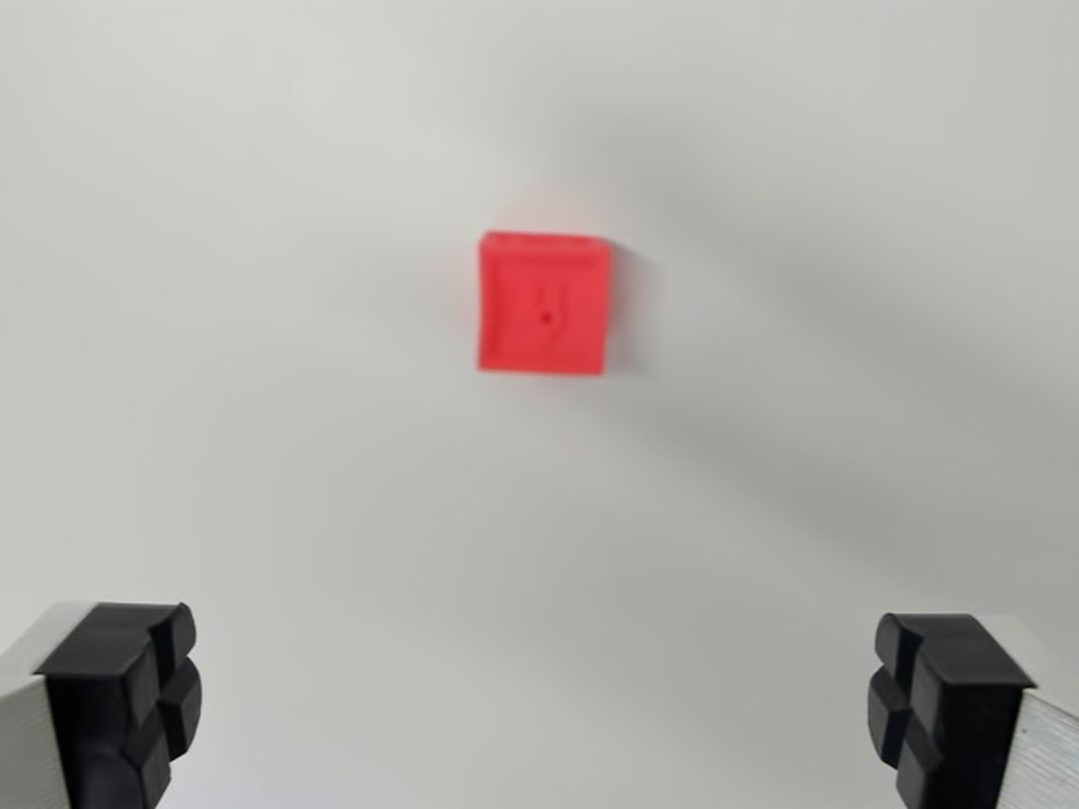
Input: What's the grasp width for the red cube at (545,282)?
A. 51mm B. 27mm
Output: A. 51mm
